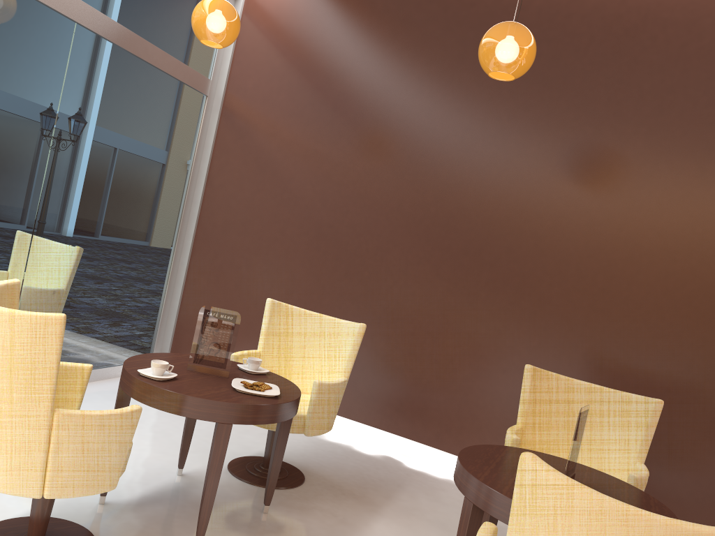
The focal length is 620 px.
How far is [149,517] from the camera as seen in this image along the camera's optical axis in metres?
2.92

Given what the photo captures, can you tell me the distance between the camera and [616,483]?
2.74 m

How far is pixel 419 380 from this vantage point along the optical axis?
481cm

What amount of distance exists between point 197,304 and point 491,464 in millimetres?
3580

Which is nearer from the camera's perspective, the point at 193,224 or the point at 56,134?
the point at 56,134

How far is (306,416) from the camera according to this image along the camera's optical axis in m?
3.54

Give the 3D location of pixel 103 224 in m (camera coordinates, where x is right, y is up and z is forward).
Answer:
(-1.89, 0.33, 4.61)

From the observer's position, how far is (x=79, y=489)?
87.9 inches

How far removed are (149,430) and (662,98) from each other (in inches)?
161

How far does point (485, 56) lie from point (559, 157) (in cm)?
154

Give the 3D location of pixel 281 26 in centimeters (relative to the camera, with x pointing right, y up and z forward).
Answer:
(-67, 211, 541)

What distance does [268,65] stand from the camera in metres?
5.43

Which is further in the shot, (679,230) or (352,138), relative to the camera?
(352,138)

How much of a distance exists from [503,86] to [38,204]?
3390 millimetres

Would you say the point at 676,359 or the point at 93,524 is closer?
the point at 93,524

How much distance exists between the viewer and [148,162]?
16.2ft

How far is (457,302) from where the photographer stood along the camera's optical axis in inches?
186

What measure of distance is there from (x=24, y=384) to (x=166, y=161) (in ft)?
10.9

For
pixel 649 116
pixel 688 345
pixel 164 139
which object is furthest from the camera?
pixel 164 139

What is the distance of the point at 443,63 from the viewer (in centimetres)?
489

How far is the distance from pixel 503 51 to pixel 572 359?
7.35ft

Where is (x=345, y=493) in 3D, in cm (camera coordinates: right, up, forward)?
(-7, -136, 373)

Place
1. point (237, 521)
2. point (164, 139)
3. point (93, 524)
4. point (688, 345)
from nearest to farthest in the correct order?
point (93, 524)
point (237, 521)
point (688, 345)
point (164, 139)
